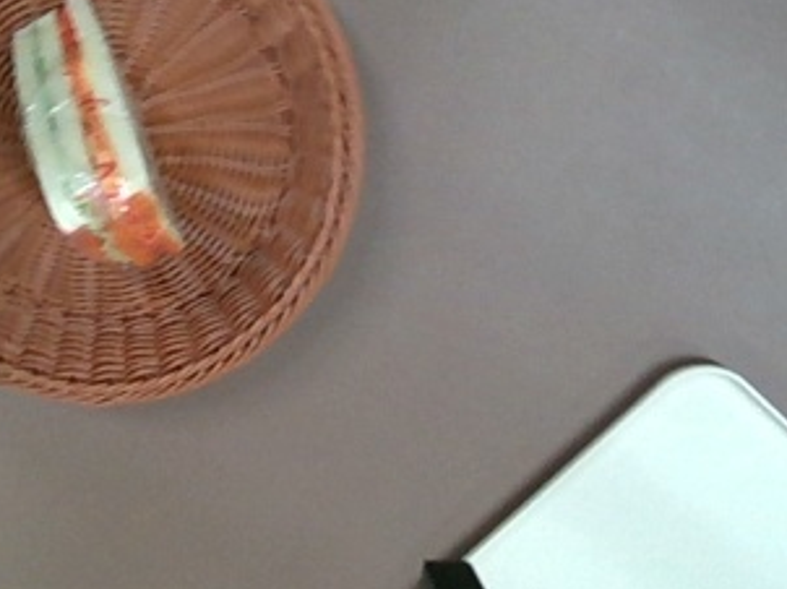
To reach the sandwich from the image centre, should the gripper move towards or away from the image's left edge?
Towards

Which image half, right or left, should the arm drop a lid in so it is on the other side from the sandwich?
Right

